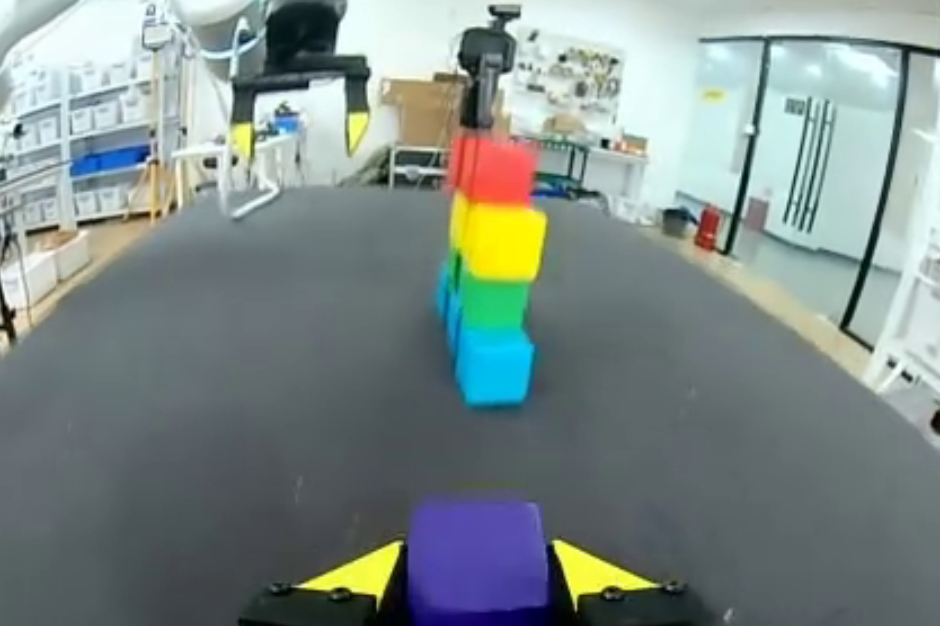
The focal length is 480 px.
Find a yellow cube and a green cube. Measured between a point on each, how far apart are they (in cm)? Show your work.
Yellow cube: pixel (503, 246), depth ~ 20.9 cm
Green cube: pixel (492, 307), depth ~ 22.8 cm
Offset in the image plane ~ 2.6 cm
Depth offset = 22.8 - 20.9 = 1.9 cm
Straight-line distance = sqrt(offset in the image plane**2 + depth offset**2) = sqrt(2.6**2 + 1.9**2) = 3.2 cm
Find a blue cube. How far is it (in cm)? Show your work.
Pixel: (492, 363)
Edges: (494, 332), (494, 406)
Size in the image = 406 - 332 = 74 px
True size ~ 3.6 cm
Depth = focal length * true size / size in the image = 480 * 3.6 / 74 = 23.4 cm
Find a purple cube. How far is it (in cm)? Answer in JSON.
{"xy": [472, 550], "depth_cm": 10.3}
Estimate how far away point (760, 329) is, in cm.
38.7
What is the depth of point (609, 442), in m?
0.219
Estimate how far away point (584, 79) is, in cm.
408.6
